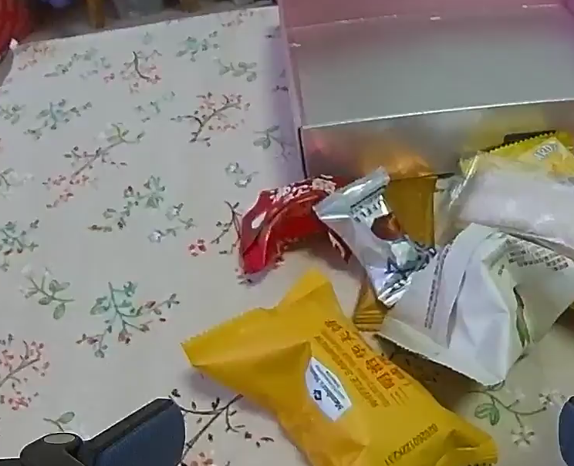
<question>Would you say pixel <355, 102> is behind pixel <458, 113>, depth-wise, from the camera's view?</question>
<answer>Yes</answer>
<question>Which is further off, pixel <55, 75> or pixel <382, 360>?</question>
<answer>Pixel <55, 75></answer>
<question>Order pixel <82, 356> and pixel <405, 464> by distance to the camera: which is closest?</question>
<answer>Pixel <405, 464></answer>
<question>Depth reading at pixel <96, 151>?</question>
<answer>0.383 m</answer>
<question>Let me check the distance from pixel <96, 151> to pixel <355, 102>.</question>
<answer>0.180 m</answer>
